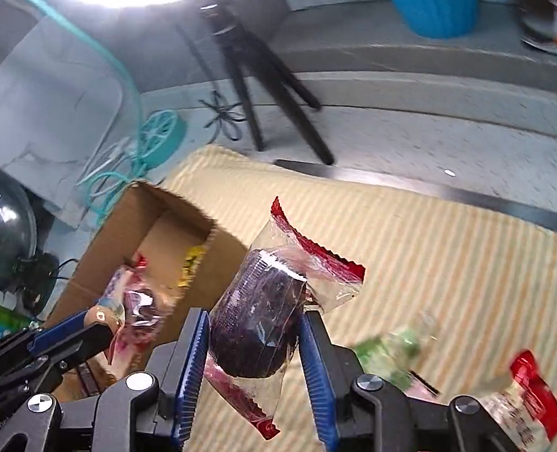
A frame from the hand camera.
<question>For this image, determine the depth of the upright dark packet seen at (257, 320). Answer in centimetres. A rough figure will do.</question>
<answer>11</answer>
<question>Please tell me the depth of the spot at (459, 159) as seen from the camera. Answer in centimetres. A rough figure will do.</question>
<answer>30</answer>
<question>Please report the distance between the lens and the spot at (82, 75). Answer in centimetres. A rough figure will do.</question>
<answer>51</answer>
